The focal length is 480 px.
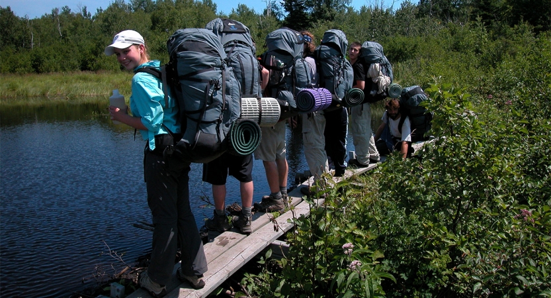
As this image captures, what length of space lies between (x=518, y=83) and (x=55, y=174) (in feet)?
22.4

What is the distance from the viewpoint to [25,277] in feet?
13.9

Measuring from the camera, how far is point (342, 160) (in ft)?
18.0

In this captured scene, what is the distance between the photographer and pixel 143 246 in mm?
4855

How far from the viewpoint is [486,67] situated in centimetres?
1647

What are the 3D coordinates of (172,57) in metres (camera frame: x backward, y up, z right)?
(-2.99, 0.57, -0.65)

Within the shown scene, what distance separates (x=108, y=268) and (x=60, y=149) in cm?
526

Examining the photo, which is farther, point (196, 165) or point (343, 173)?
point (196, 165)

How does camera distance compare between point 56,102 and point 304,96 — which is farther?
point 56,102

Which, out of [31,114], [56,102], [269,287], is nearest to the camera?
[269,287]

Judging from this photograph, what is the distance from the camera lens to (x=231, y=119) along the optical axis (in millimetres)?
3164

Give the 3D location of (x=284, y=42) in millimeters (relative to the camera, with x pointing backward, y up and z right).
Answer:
(-4520, 1011, 88)

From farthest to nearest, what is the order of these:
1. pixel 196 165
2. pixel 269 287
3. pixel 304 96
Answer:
1. pixel 196 165
2. pixel 304 96
3. pixel 269 287

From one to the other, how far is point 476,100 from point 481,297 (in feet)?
20.6

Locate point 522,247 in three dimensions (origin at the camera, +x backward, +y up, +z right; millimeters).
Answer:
(-2598, -535, 1346)

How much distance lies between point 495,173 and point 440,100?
58 cm

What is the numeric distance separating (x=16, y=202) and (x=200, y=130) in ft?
13.7

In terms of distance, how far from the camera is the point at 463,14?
43.7 metres

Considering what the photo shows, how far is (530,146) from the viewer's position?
388 cm

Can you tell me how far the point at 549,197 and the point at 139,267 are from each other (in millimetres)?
3238

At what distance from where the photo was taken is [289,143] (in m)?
9.63

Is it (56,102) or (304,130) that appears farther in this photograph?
(56,102)

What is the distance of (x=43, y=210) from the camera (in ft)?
18.8
